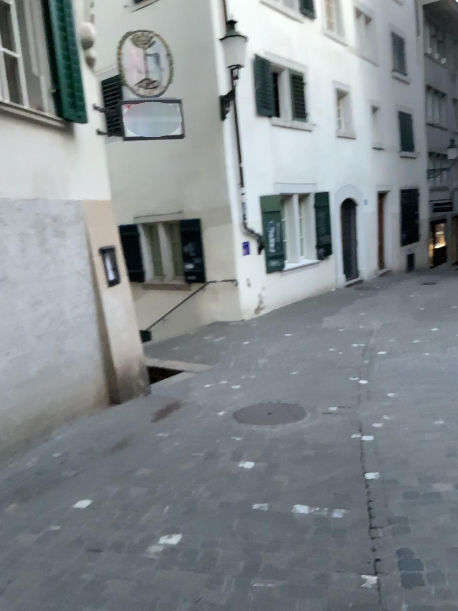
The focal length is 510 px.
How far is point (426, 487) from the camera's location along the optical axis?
3.14 meters

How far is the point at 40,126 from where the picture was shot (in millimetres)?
4555

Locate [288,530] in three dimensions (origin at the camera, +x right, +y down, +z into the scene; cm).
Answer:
(32, 122, 270)

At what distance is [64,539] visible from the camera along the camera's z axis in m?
2.67

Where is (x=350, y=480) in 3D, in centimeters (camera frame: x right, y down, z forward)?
(79, 117, 332)

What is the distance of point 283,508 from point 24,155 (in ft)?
11.2

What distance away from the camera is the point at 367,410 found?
186 inches

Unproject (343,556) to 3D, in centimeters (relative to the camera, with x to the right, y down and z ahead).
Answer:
(55, 122, 244)

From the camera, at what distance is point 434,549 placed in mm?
2467

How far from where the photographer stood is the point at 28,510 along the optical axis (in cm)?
301

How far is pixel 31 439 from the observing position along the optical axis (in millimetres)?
4191

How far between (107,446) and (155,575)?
1.90 m

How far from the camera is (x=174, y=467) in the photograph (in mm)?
3607

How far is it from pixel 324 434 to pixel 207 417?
1.15m

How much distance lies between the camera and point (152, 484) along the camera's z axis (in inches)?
131

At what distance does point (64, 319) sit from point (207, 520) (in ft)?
8.76
